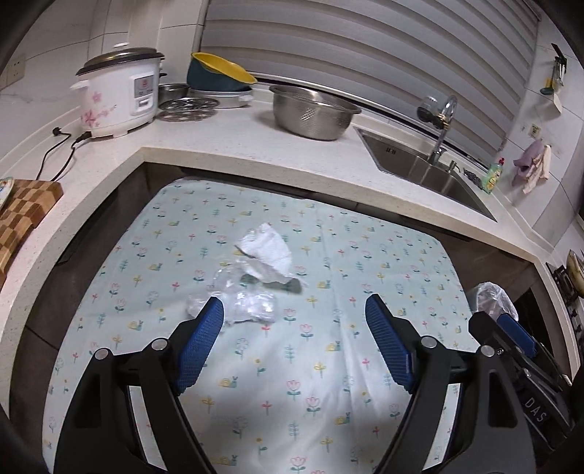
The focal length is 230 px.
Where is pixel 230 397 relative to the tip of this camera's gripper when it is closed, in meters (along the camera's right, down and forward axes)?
(-0.067, 0.137, 0.058)

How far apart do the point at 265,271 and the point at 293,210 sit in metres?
0.193

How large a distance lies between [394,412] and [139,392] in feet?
0.992

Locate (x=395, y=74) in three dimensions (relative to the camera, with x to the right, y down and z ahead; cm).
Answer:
(44.1, -69.7, 70.0)

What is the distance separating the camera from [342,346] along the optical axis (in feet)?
0.848

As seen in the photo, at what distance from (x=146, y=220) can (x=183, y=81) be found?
74.9 centimetres

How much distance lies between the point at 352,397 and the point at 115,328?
0.304 m

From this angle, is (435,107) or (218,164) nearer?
(218,164)

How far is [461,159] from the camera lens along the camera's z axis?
2.945ft

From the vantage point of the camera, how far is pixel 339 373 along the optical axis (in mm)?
231

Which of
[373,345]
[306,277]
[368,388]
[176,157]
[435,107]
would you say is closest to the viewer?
[368,388]

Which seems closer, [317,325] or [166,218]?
[317,325]

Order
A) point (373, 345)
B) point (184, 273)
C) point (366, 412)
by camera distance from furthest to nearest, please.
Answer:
point (184, 273), point (373, 345), point (366, 412)

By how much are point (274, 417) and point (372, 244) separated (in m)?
0.342

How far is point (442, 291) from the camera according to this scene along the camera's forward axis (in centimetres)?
36.3

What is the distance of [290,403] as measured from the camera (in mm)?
197

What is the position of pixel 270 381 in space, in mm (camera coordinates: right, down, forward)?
(-25, 161, 212)

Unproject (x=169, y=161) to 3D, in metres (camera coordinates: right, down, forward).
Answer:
(-0.262, -0.160, 0.410)

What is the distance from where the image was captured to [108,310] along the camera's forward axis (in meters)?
0.213

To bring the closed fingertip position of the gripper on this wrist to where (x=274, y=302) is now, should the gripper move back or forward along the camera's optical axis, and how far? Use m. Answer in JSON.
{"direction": "forward", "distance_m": 0.132}

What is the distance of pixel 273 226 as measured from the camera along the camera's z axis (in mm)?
396

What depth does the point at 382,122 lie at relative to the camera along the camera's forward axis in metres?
0.831

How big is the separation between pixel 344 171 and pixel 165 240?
1.235 ft

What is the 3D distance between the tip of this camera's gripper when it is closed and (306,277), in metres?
0.201

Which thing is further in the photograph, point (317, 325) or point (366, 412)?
point (317, 325)

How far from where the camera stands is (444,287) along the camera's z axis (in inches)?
14.61

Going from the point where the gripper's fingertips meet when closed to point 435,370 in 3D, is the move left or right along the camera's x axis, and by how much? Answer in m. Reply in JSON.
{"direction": "right", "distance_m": 0.049}
